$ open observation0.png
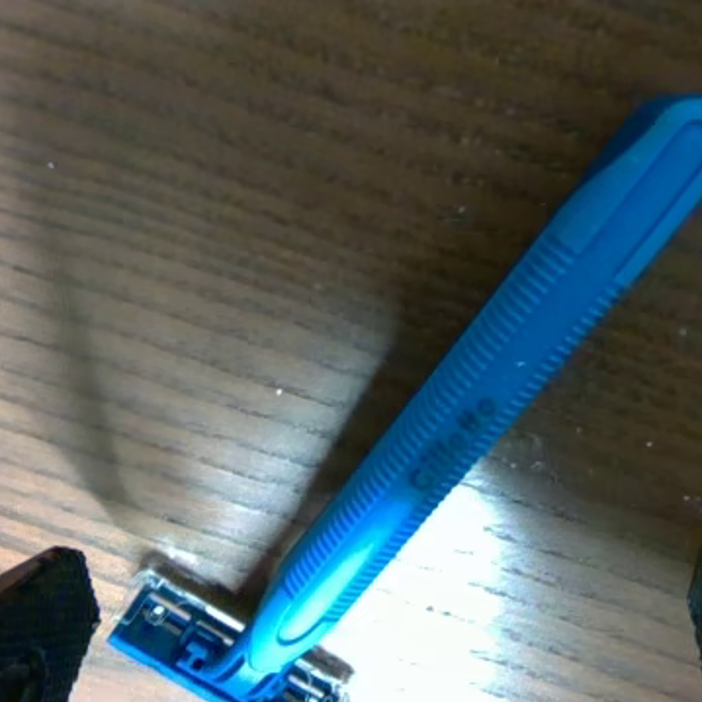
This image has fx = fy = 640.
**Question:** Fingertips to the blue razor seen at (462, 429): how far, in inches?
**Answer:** Approx. 1.2 inches

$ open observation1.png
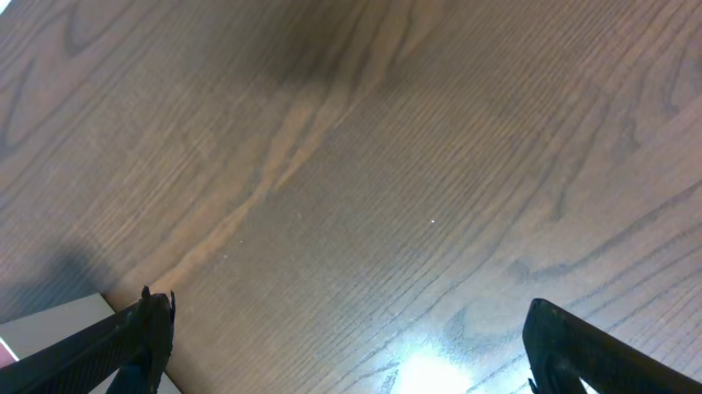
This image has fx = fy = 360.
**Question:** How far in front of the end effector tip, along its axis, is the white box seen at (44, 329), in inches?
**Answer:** Approx. 5.5 inches

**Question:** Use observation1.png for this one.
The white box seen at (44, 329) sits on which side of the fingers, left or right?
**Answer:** Left

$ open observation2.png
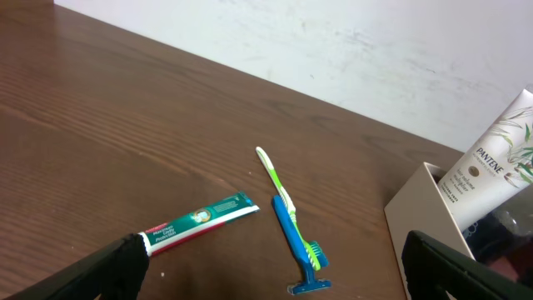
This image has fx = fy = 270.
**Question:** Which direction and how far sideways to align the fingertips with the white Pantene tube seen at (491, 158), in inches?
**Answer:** Right 8.3 inches

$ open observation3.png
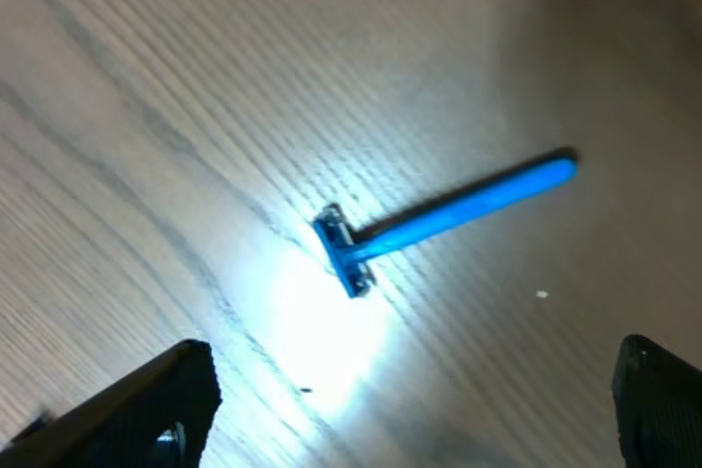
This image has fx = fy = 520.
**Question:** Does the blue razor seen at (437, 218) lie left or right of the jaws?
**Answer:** Right

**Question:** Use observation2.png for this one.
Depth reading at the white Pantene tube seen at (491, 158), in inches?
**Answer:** Approx. 9.9 inches

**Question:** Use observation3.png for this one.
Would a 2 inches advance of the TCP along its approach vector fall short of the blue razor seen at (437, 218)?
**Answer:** Yes

